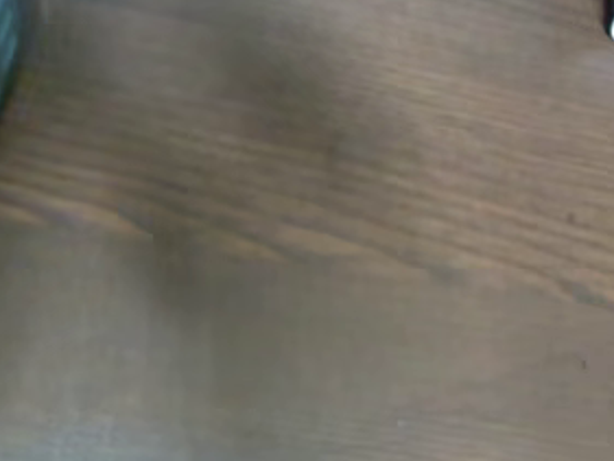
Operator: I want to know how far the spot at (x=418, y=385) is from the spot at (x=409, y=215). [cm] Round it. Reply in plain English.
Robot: Estimated: 10 cm.
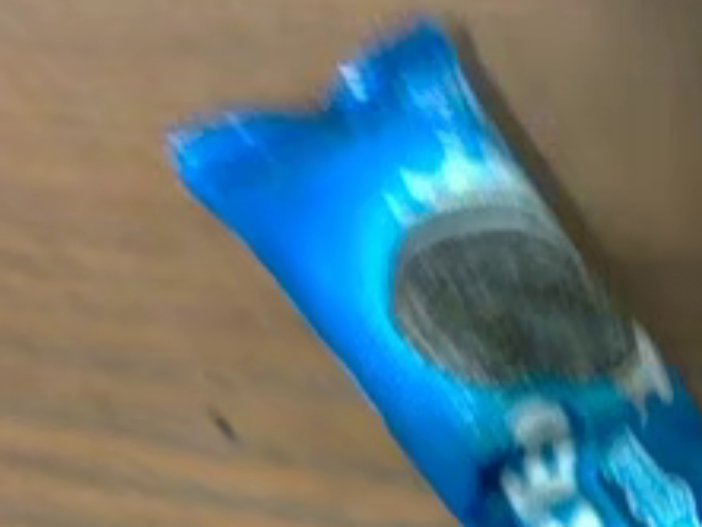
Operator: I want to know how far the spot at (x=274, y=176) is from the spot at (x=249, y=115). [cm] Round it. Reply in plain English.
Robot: Estimated: 3 cm.
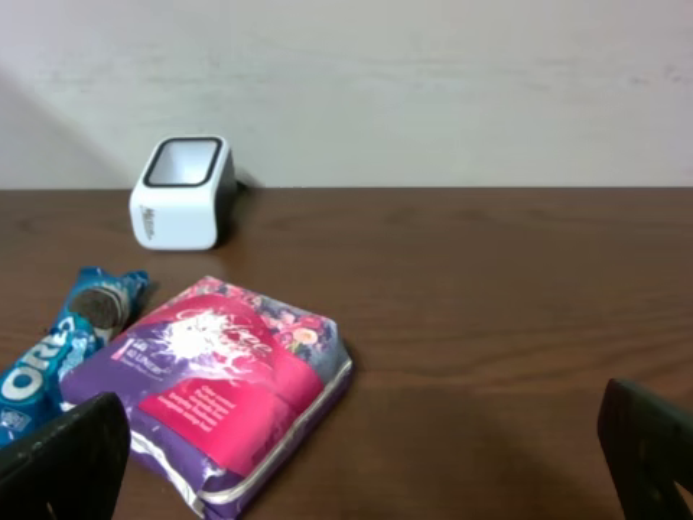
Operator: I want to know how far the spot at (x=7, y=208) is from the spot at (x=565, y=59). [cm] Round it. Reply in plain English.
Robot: Estimated: 70 cm.
